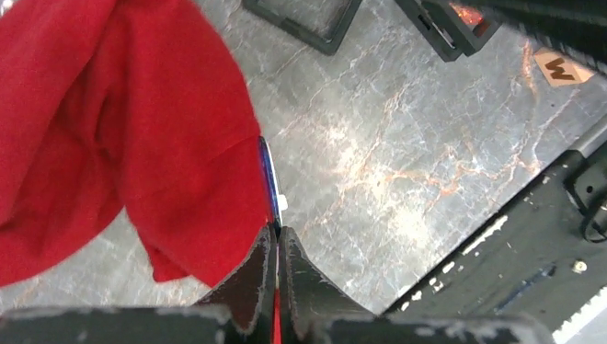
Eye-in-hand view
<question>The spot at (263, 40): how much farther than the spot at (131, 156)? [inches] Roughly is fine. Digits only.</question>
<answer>3</answer>
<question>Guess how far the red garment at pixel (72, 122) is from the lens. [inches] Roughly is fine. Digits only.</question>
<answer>8</answer>
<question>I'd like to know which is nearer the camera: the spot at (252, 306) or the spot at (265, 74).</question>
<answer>spot at (252, 306)</answer>
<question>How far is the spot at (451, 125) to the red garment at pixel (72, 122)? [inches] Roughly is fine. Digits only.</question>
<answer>10</answer>
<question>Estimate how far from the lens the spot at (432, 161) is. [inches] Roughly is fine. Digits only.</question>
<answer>12</answer>
